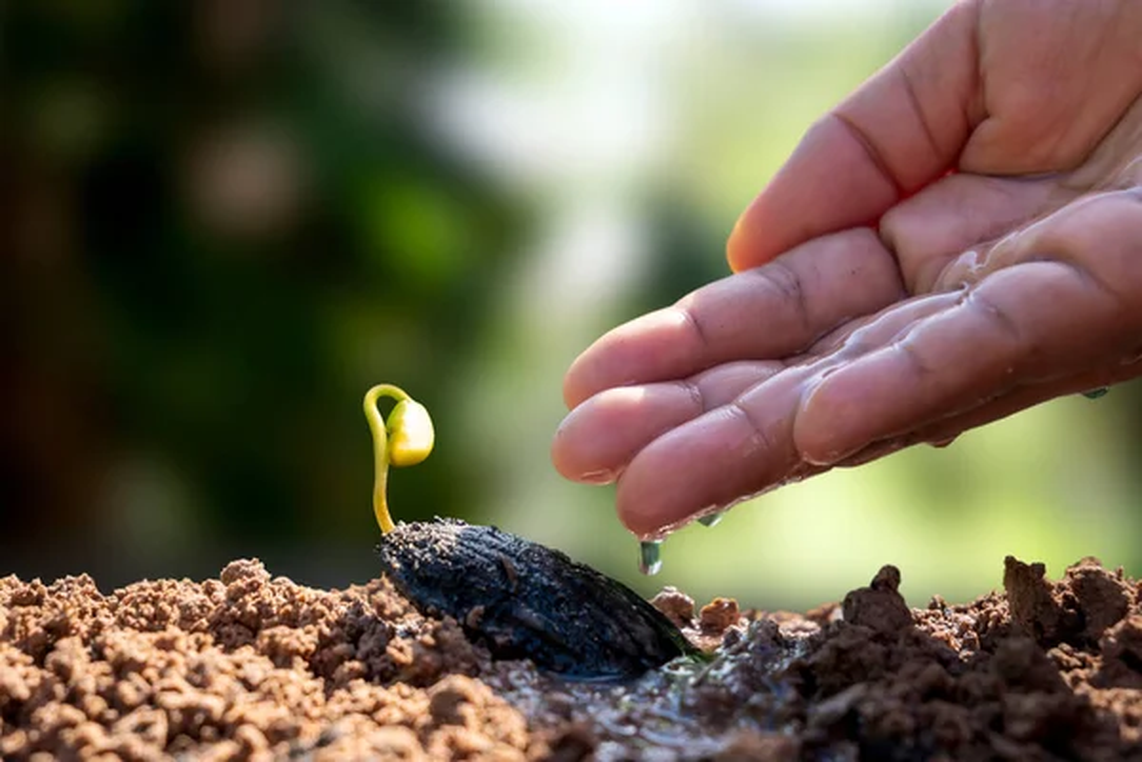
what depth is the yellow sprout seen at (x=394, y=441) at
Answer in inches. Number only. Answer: 11.5
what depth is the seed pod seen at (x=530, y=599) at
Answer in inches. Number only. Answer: 10.0
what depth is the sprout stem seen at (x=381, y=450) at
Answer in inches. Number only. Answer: 11.5
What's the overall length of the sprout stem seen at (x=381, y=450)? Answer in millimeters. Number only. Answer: 26
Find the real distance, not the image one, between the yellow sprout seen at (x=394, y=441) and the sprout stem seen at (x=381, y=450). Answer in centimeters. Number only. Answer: 0.3
